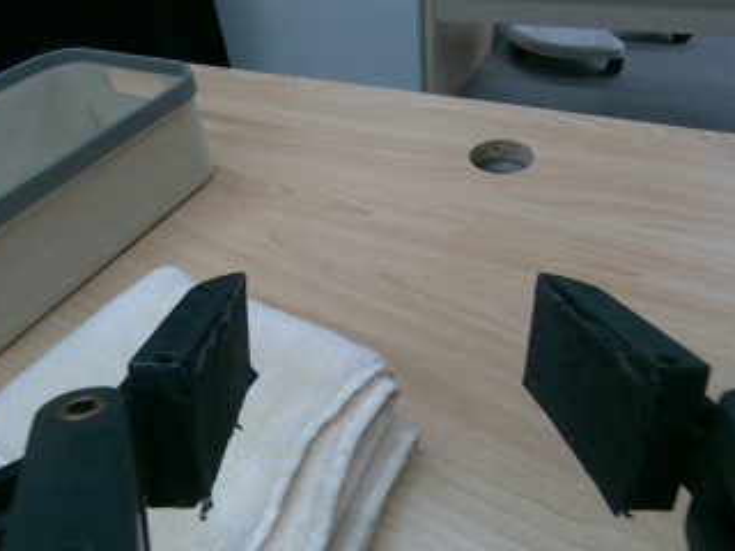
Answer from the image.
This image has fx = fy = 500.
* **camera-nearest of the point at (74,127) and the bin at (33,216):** The bin at (33,216).
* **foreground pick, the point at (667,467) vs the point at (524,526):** The point at (667,467).
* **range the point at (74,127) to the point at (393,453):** 45 cm.
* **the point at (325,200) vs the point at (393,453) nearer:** The point at (393,453).
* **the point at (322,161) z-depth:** 42 cm.
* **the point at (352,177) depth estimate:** 40 cm.
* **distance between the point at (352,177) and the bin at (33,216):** 22 cm.
